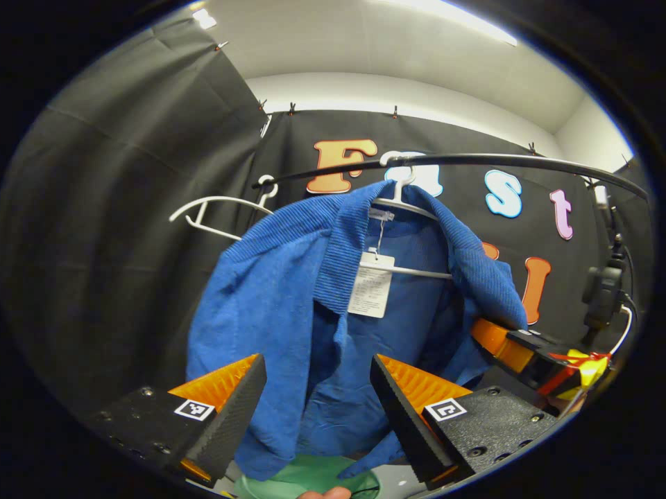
Of the spot at (226, 348) and the spot at (414, 408), the more distant from the viewpoint is the spot at (226, 348).
The depth of the black rail at (468, 161) is 0.223 metres.
The distance from the camera to the spot at (299, 231) comes out to 0.262 metres.
The camera sees the spot at (281, 229) at a depth of 0.258 metres.
Between the spot at (384, 114) and the spot at (180, 111), the one closer to the camera is the spot at (180, 111).
The vector from the spot at (414, 408) to the black rail at (468, 161) has a length of 0.292 metres.
The depth of the spot at (157, 210) is 0.496 metres.
